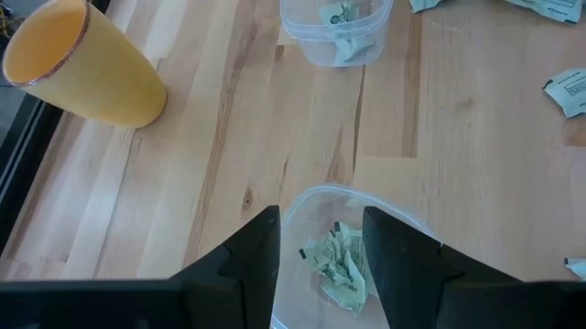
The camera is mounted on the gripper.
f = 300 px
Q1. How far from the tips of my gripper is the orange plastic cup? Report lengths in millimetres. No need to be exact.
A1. Approx. 221 mm.

